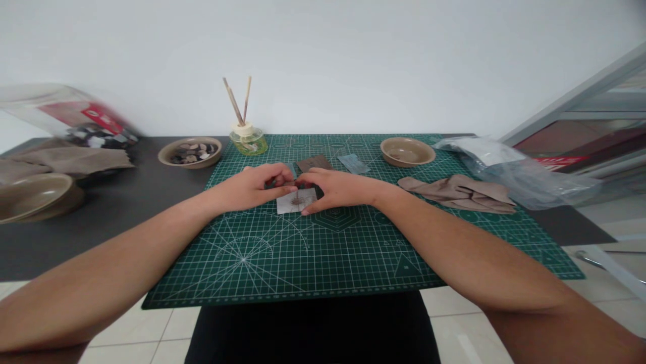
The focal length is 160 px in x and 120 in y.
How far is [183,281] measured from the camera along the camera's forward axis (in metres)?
0.206

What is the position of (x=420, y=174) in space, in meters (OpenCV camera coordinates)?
(0.221, -0.023, 0.345)

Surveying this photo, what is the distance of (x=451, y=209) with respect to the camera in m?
0.283

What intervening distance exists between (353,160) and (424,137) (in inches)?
9.74

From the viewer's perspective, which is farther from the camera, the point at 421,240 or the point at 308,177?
the point at 308,177

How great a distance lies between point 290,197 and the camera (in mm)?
296

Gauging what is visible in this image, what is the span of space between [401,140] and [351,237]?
290 millimetres

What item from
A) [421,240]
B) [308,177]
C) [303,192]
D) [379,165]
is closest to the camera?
[421,240]

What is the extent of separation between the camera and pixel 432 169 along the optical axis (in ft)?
1.169

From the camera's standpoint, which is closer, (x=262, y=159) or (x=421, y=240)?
(x=421, y=240)

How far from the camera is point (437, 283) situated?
0.219 metres

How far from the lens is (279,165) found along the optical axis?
0.807 feet

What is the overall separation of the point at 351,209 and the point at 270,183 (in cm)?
15.7

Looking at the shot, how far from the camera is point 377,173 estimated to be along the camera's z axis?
34.5 centimetres

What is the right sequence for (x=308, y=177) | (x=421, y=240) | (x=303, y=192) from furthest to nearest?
(x=303, y=192), (x=308, y=177), (x=421, y=240)

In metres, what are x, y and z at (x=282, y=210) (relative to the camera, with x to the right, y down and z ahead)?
(-0.067, 0.065, 0.275)

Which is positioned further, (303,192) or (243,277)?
(303,192)

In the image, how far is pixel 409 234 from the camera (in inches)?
8.28

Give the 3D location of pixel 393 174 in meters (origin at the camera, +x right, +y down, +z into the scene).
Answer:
(0.160, -0.024, 0.344)

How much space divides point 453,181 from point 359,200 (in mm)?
230

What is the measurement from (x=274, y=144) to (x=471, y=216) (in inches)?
18.00

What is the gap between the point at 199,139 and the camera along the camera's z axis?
0.336 meters

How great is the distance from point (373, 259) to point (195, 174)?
0.411 metres
